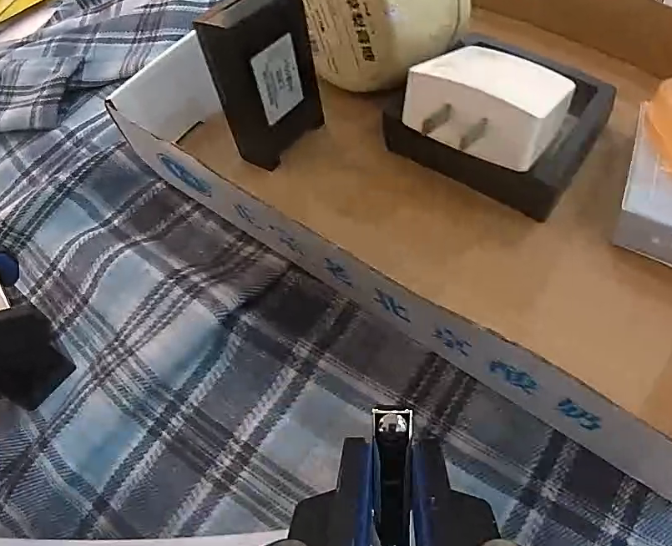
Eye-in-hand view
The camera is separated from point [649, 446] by 9.5cm.
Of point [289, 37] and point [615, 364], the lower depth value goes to point [615, 364].
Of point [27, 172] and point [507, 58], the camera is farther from point [27, 172].
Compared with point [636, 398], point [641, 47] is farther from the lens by 6.4cm.
